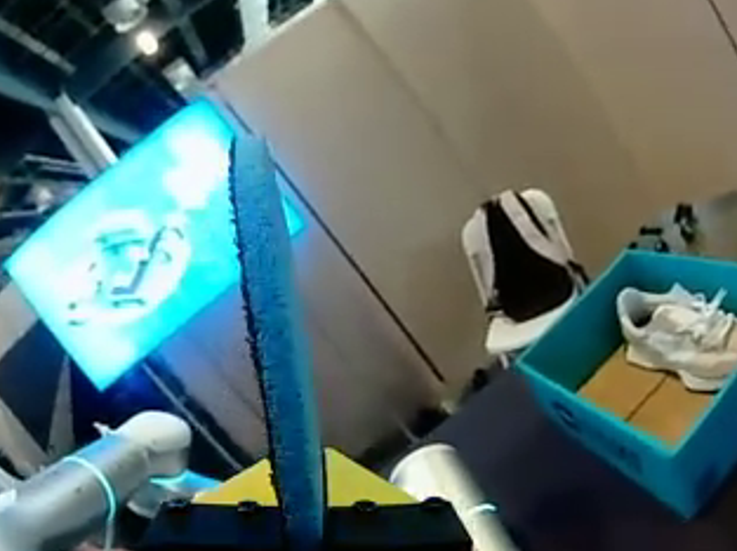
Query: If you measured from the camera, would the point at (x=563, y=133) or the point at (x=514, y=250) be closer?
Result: The point at (x=514, y=250) is closest.
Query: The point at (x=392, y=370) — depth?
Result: About 2.23 m from the camera.
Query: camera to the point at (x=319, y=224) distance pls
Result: 2.05 m or so.
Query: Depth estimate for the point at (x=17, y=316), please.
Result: The point at (x=17, y=316) sits about 2.09 m away.
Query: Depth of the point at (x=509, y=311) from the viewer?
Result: 1.89 m.
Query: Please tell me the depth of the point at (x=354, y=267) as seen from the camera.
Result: Depth: 2.11 m.
